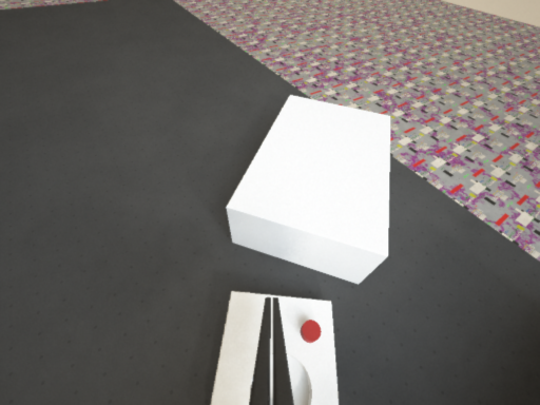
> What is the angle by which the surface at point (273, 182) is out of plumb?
90°
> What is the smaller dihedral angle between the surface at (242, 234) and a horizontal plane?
90°
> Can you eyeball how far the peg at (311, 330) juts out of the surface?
0.7 cm
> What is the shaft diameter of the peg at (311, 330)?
0.9 cm
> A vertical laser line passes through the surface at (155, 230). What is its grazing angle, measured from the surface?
90°
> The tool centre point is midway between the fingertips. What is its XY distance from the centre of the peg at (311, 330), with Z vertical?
2.1 cm
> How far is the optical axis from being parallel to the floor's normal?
38°
